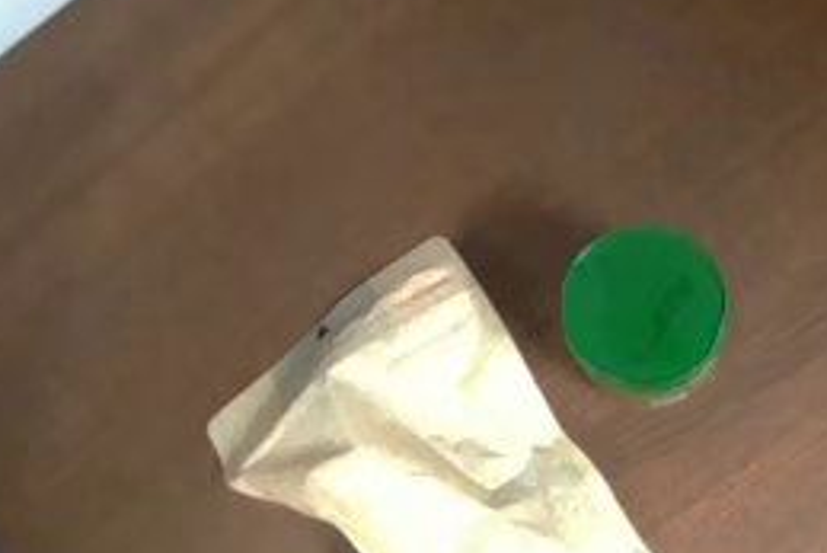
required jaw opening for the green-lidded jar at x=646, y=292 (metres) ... 0.06
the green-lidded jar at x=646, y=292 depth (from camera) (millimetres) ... 416
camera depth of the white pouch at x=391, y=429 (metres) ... 0.47
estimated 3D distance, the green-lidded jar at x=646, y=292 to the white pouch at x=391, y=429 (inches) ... 5
